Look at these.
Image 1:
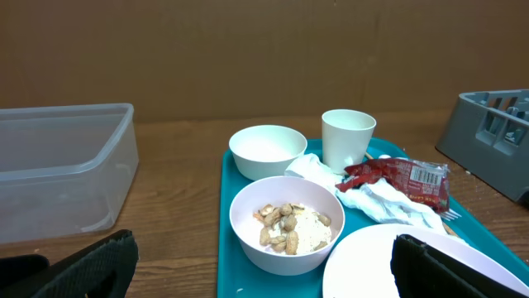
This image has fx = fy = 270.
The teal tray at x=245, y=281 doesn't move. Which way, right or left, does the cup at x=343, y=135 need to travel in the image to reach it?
left
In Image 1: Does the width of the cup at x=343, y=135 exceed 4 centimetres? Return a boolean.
true
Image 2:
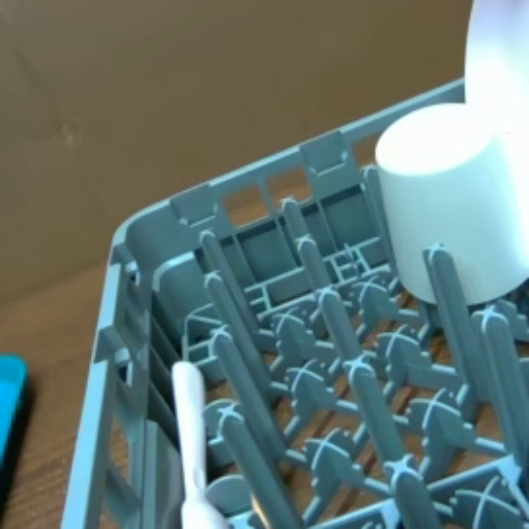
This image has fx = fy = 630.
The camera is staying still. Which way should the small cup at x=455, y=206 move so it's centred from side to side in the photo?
left
